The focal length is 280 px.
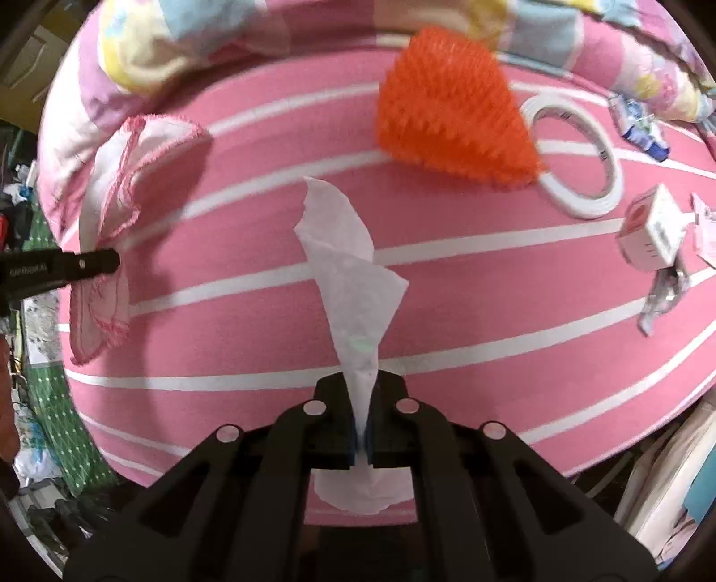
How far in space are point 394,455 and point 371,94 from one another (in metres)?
0.240

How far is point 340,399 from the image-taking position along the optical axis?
0.090 metres

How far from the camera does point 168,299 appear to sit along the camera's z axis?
207 mm

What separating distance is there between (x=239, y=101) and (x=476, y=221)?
0.241 m

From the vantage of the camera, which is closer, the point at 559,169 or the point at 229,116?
the point at 559,169

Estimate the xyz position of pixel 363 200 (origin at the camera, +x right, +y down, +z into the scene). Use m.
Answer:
(0.003, -0.061, 0.188)

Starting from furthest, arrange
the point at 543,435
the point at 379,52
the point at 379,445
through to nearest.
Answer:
the point at 379,52, the point at 543,435, the point at 379,445

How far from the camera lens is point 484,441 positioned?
0.065 meters

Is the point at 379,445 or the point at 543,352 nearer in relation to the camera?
the point at 379,445

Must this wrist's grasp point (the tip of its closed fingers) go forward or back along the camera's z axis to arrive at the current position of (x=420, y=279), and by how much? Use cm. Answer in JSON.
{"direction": "forward", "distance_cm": 5.2}

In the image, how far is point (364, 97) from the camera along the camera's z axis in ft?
0.623

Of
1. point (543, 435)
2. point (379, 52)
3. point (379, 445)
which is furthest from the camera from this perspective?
point (379, 52)

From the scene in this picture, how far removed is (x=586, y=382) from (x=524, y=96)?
0.252 metres

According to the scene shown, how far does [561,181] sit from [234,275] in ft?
0.888

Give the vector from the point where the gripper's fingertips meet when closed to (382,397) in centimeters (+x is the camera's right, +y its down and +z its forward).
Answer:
(0.7, 0.2, -3.8)

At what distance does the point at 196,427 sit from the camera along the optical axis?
20.4cm

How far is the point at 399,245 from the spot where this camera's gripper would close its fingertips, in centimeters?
8.9

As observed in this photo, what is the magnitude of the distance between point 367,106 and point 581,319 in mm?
238

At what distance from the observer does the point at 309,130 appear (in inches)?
7.68

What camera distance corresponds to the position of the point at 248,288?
19.7 cm

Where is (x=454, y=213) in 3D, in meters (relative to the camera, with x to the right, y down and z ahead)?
(0.066, -0.051, 0.178)

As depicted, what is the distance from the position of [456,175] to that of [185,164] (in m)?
0.243

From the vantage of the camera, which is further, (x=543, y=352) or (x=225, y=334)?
(x=225, y=334)

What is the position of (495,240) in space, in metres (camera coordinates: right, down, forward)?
(0.094, -0.032, 0.174)

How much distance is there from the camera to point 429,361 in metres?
0.177

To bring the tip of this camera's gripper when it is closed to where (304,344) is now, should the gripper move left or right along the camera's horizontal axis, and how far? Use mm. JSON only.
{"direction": "left", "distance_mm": 39}

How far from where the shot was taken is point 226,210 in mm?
202
